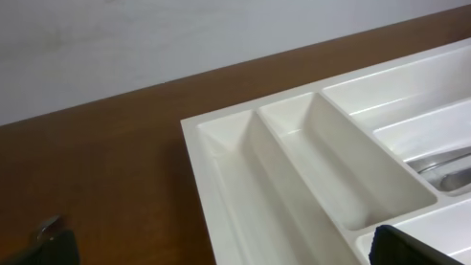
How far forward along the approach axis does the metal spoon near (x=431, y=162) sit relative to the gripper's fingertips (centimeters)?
Approx. 20.2 cm
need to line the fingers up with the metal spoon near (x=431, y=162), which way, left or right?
Right
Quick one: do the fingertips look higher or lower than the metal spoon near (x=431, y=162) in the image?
Lower
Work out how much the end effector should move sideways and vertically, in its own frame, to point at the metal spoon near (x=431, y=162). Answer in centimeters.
Right: 21.1 cm; down: 9.4 cm
